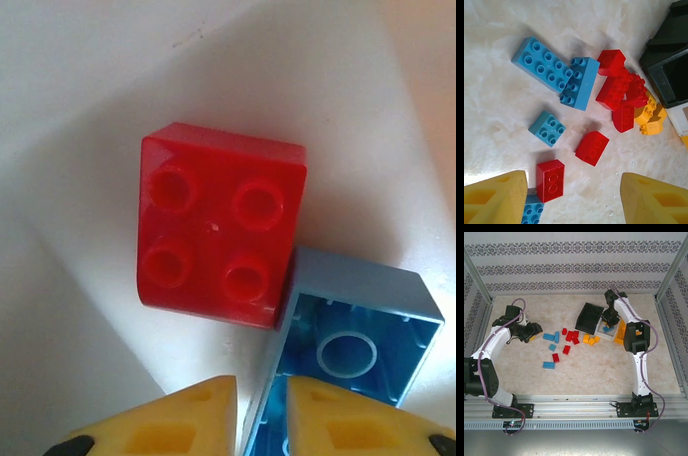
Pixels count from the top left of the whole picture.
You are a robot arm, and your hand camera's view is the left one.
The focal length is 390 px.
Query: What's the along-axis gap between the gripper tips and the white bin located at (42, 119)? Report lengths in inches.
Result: 1.1 in
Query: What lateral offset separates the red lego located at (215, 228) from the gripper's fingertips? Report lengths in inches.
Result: left by 0.4 in
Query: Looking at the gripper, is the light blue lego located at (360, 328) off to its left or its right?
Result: right
